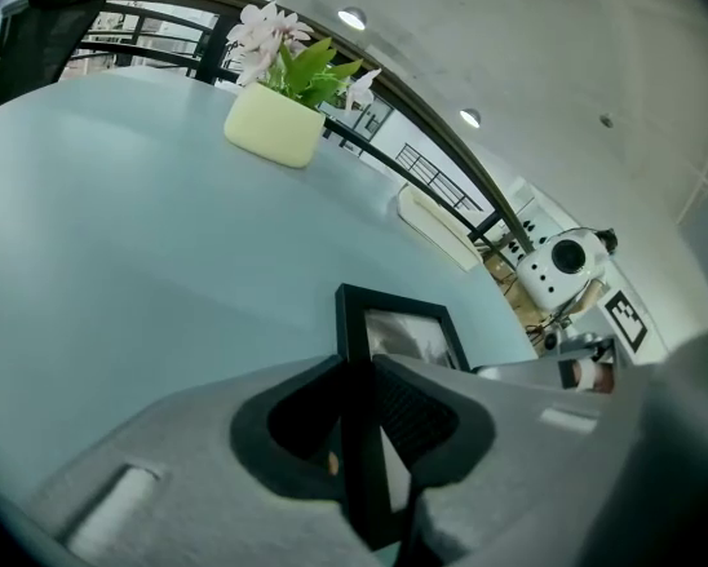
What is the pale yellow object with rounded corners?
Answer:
It is a flower pot holding a plant with pinkish-white flowers.
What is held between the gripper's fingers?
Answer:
It is a black picture frame.
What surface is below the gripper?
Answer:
It is a smooth, pale blue-grey tabletop.
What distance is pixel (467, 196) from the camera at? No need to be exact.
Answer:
476 cm.
